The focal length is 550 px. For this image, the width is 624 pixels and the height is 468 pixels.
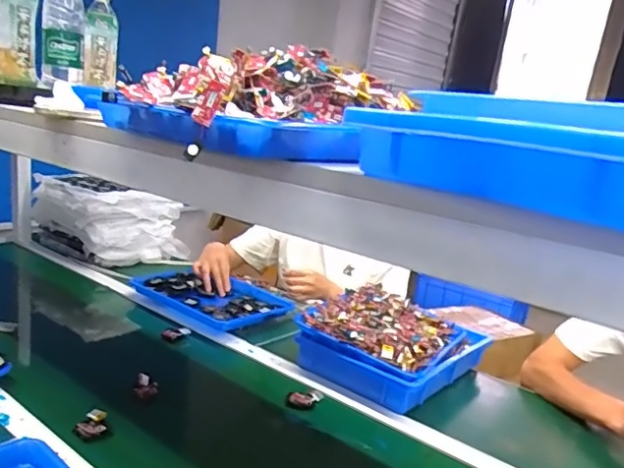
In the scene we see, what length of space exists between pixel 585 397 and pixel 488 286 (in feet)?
2.168

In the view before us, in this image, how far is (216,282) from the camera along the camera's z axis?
3.977 ft

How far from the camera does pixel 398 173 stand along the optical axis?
35.9 cm

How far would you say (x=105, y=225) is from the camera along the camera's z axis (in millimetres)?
1324

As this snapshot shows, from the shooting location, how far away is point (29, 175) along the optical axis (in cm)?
137.1

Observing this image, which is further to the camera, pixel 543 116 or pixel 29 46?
pixel 29 46

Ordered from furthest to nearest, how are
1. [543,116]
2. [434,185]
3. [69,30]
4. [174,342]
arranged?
1. [174,342]
2. [69,30]
3. [434,185]
4. [543,116]

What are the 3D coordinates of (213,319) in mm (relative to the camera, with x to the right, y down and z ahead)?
(-198, 171, 1077)

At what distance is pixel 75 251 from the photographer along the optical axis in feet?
4.428

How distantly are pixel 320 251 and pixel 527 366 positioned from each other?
0.555m

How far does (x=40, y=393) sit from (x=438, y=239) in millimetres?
1479

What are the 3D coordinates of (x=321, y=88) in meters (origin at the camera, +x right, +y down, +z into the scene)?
(0.006, -0.112, 0.440)

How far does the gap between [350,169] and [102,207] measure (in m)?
1.079

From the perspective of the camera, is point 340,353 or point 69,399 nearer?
point 340,353

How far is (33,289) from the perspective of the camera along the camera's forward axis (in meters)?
1.467

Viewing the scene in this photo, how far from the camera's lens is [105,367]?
71.65 inches

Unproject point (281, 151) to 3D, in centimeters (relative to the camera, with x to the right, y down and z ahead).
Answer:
(-2.3, -5.8, 39.9)

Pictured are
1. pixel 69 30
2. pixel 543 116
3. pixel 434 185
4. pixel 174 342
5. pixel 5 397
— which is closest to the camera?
pixel 543 116

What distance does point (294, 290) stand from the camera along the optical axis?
123.8cm

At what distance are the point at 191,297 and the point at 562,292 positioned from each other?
93.8 centimetres

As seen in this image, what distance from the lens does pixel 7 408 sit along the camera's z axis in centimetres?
72.2

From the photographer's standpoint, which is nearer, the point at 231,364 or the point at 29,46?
the point at 29,46

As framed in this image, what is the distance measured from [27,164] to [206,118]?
1.197 meters
